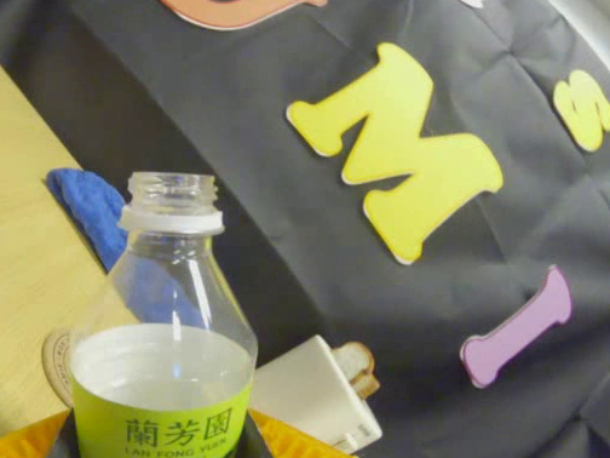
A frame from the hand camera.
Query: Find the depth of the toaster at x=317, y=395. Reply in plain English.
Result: Depth: 45.8 centimetres.
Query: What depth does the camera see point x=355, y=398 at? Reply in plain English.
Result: Maybe 45.8 centimetres.
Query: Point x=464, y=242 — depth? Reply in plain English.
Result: Around 69.9 centimetres.
